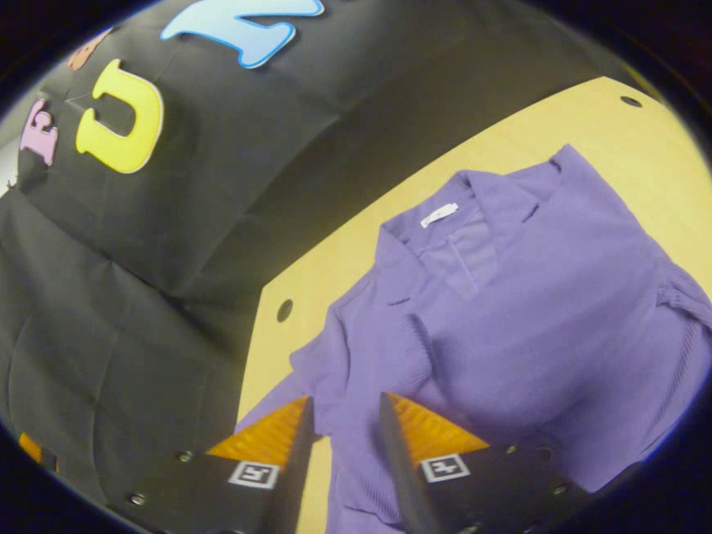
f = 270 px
<question>Along the viewing direction, how far away is the point at 496,243?</question>
<answer>about 26.9 centimeters</answer>
<question>what depth is the point at 162,132 at</question>
<answer>about 35.4 centimeters</answer>
<question>camera to the point at 180,232 distance pls</question>
<answer>about 57.8 centimeters</answer>
<question>Please report the distance between the lens and the point at 242,328.</question>
<answer>about 98.8 centimeters</answer>
